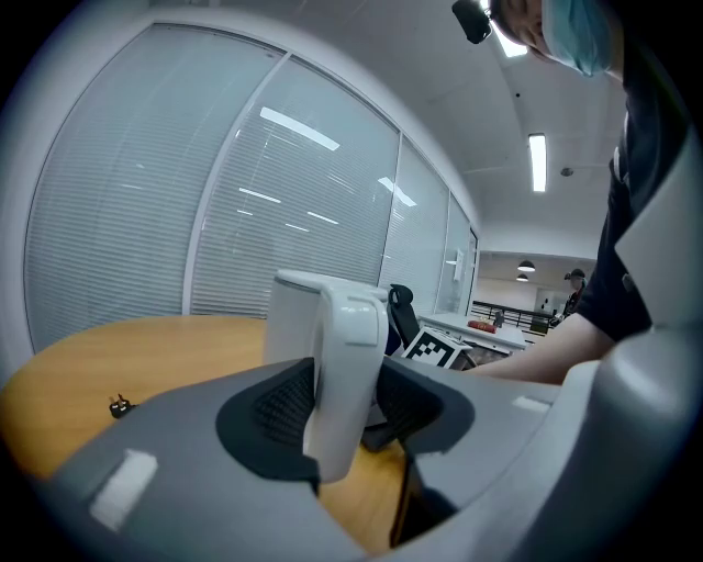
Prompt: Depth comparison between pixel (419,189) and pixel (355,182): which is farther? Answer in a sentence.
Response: From the camera's viewpoint, the farther of pixel (419,189) and pixel (355,182) is pixel (419,189).

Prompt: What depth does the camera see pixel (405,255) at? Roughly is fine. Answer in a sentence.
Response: In this image, the depth of pixel (405,255) is roughly 1.3 m.

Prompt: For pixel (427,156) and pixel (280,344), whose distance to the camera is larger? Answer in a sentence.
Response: Of pixel (427,156) and pixel (280,344), the more remote from the camera is pixel (427,156).

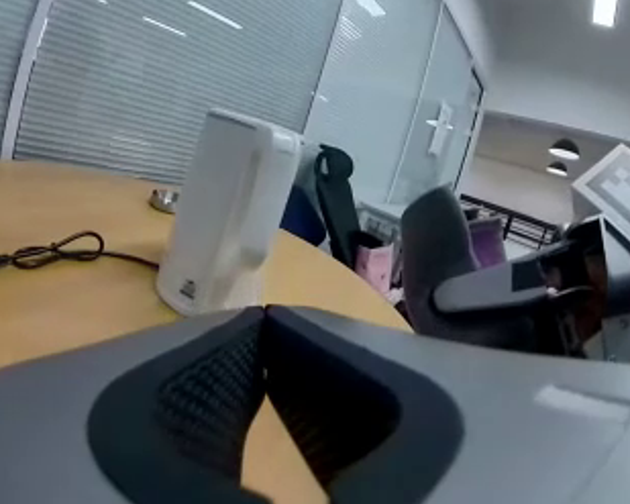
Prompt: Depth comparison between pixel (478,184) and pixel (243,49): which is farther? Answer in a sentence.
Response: From the camera's viewpoint, the farther of pixel (478,184) and pixel (243,49) is pixel (478,184).

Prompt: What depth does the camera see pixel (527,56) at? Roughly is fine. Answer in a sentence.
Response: In this image, the depth of pixel (527,56) is roughly 3.1 m.

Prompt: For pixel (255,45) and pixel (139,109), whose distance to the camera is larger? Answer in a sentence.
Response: Of pixel (255,45) and pixel (139,109), the more remote from the camera is pixel (255,45).

